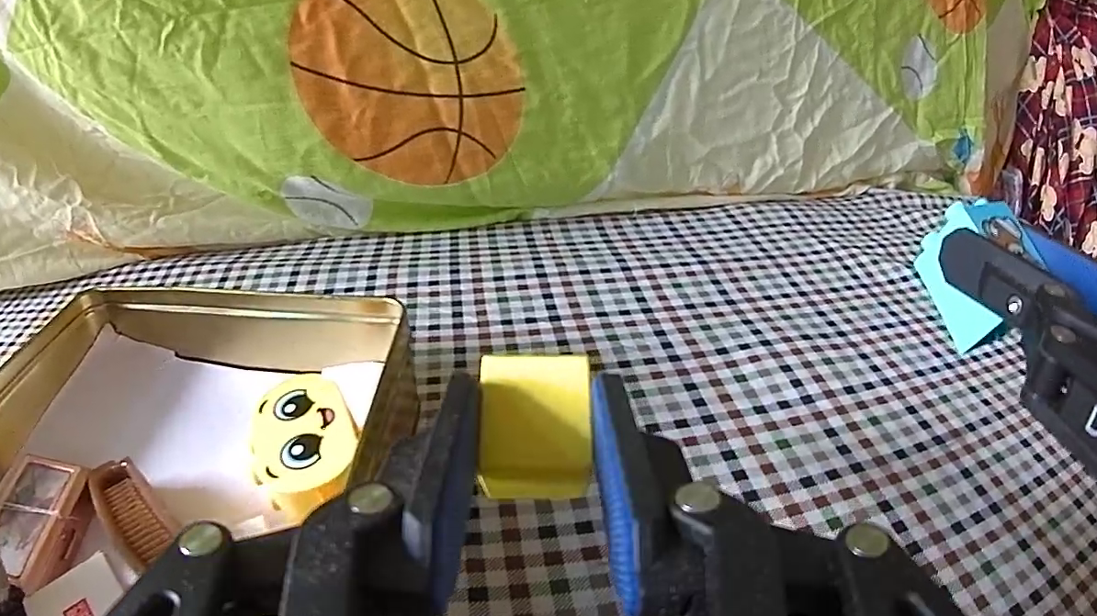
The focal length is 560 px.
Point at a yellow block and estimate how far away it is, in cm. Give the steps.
Position in the image: (531, 399)
Edge pixels: (535, 355), (535, 498)
Apparent size = 498 - 355 = 143 px
Physical size ≈ 3.2 cm
Distance from the camera = focal length × physical size / apparent size = 560 × 3.2 / 143 = 12.5 cm
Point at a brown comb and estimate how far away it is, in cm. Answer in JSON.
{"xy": [128, 507], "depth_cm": 14.6}
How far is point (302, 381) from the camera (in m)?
0.20
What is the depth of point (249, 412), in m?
0.23
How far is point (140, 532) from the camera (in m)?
0.14
